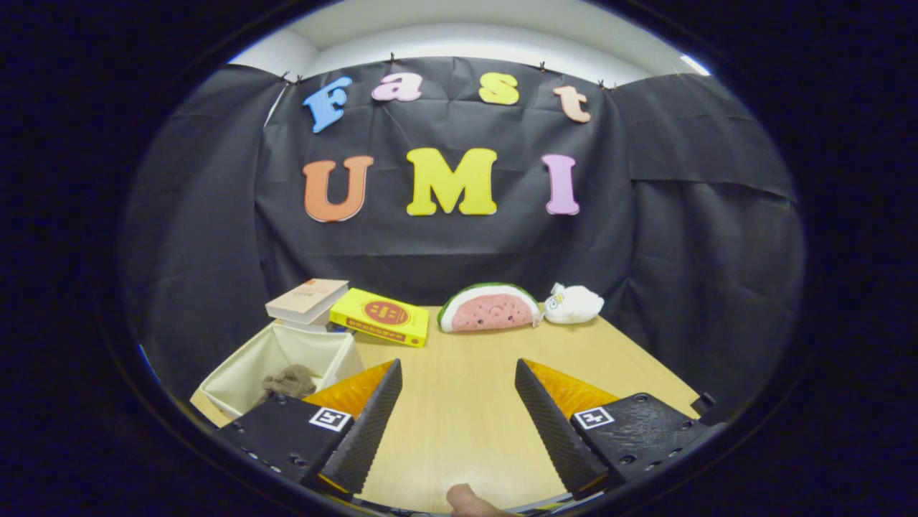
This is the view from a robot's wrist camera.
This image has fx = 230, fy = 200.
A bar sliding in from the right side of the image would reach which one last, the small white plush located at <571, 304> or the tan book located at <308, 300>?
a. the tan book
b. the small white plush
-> a. the tan book
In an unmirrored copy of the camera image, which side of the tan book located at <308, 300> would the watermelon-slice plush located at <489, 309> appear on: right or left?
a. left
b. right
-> b. right
